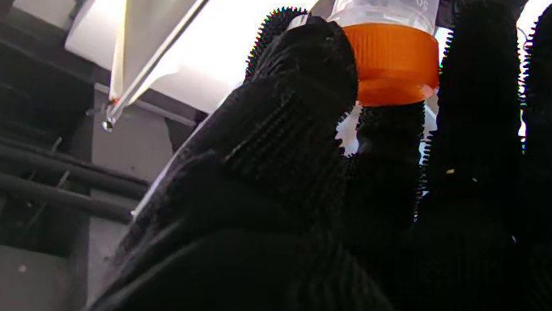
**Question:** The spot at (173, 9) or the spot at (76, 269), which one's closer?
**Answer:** the spot at (173, 9)

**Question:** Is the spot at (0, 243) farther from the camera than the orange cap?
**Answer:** yes

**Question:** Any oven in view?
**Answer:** no

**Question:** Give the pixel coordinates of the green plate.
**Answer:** This image doesn't seem to have a green plate in it.

